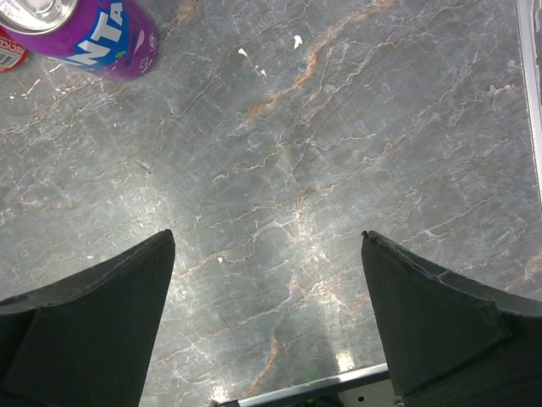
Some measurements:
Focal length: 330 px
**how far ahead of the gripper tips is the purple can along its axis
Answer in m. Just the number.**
0.119

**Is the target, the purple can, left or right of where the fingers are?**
left

